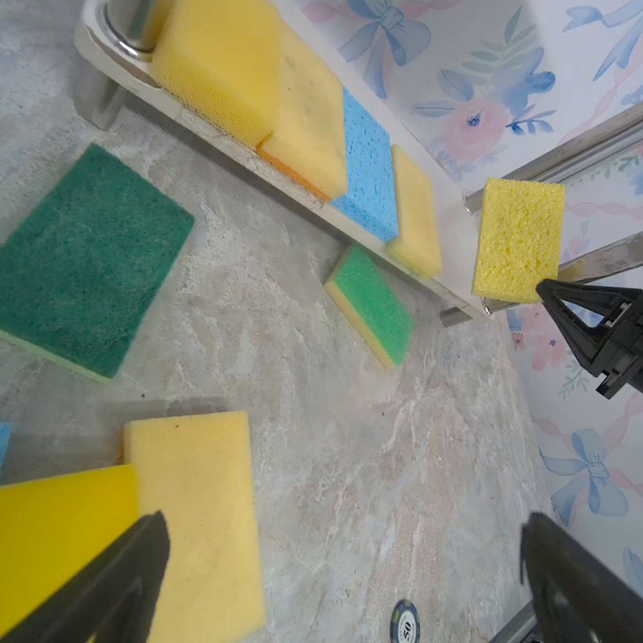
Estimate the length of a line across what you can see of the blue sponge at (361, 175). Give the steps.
Actual span: about 12.4 cm
Endpoints: (354, 98), (366, 229)
Span in the image = sqrt((366 - 354)^2 + (229 - 98)^2) = 132 px
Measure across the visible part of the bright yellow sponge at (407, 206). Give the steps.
Actual span: about 12.3 cm
Endpoints: (400, 149), (416, 271)
Span in the image = sqrt((416 - 400)^2 + (271 - 149)^2) = 123 px
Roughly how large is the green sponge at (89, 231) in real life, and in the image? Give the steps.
Actual span: about 11.7 cm
Endpoints: (27, 350), (124, 165)
Span in the image = sqrt((124 - 27)^2 + (350 - 165)^2) = 209 px
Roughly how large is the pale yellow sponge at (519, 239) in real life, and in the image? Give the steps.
Actual span: about 12.4 cm
Endpoints: (512, 301), (526, 182)
Span in the image = sqrt((526 - 512)^2 + (301 - 182)^2) = 120 px
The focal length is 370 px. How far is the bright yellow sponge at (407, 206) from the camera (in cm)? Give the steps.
Distance from the camera = focal length * actual span / span in the image = 370 * 12.3 / 123 = 37.0 cm
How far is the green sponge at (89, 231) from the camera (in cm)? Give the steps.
Distance from the camera = focal length * actual span / span in the image = 370 * 11.7 / 209 = 20.7 cm
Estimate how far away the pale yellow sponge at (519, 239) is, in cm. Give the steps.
Distance from the camera = focal length * actual span / span in the image = 370 * 12.4 / 120 = 38.2 cm
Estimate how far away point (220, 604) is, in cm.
20.1
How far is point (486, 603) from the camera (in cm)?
42.6
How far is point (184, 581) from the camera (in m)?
0.191
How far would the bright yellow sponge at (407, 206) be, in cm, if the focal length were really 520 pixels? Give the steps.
Distance from the camera = focal length * actual span / span in the image = 520 * 12.3 / 123 = 52.0 cm
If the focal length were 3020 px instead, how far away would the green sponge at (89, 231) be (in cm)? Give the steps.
Distance from the camera = focal length * actual span / span in the image = 3020 * 11.7 / 209 = 169.1 cm
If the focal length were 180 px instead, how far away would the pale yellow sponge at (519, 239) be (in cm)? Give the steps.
Distance from the camera = focal length * actual span / span in the image = 180 * 12.4 / 120 = 18.6 cm
